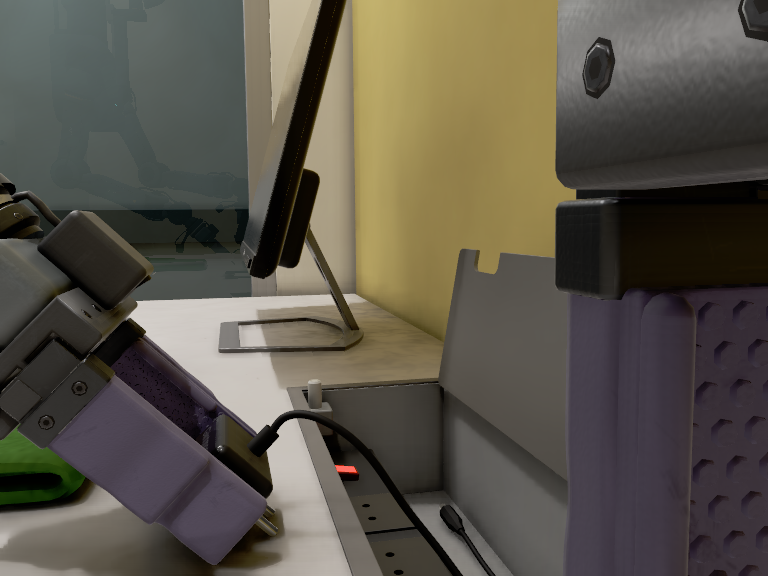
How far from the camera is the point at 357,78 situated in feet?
3.930

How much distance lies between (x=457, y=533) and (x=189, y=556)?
9.90 inches

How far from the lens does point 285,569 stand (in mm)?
254

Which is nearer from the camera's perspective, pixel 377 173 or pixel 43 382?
pixel 43 382

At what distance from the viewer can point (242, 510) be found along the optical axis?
240mm

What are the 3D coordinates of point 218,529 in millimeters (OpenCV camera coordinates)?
(-59, 87, 238)

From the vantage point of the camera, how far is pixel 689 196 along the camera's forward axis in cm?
7.2

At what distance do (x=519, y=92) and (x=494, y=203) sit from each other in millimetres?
102

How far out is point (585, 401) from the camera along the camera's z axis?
0.076 m

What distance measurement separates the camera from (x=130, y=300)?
0.307 metres

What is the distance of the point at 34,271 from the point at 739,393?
217 mm

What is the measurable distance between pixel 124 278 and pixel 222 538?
103 mm

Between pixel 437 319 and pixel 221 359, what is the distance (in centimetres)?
25.6

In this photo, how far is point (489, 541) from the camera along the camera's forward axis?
460 mm

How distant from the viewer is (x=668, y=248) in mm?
71

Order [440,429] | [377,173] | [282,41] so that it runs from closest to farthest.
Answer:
[440,429] → [377,173] → [282,41]

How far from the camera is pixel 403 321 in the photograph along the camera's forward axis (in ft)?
2.935

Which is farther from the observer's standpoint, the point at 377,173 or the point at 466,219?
the point at 377,173

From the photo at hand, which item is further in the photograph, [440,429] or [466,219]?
[466,219]

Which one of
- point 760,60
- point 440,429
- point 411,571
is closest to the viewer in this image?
point 760,60

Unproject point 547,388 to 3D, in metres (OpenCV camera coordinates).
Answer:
(0.091, 0.056, 0.369)

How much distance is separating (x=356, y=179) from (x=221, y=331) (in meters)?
0.533

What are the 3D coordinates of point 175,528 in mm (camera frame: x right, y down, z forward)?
(-74, 85, 235)
